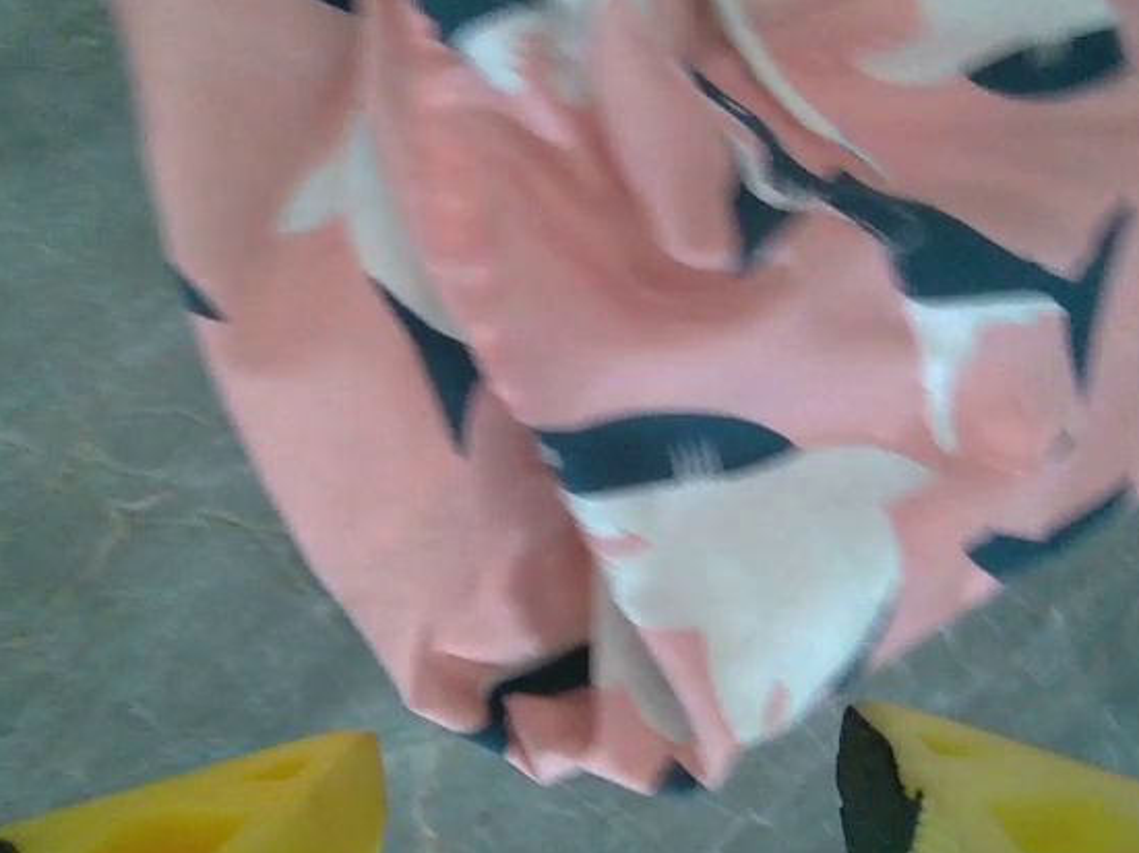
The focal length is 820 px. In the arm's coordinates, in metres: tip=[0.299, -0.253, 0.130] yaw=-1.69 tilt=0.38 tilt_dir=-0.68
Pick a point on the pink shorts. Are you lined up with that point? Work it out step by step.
Pink shorts: at (650, 424)
Going straight down, the gripper lands at: (524, 540)
Gap right in the image: about 0.023 m
Gap up in the image: about 0.030 m
Image right, in the arm's axes = (cos(yaw), sin(yaw)) = (cos(-1.69), sin(-1.69)) = (-0.119, -0.993)
Image up, in the arm's axes = (-sin(yaw), cos(yaw)) = (0.993, -0.119)
Move = gap right * image right + gap up * image up = 0.023 * (-0.119, -0.993) + 0.030 * (0.993, -0.119) = (0.027, -0.026) m
Target = tip + move = (0.299, -0.253) + (0.027, -0.026) = (0.326, -0.279) m
Distance to move = sqrt(0.027^2 + (-0.026)^2) = 0.037 m
Lined up (within 0.02 m)? 0.037 >= 0.02, so no
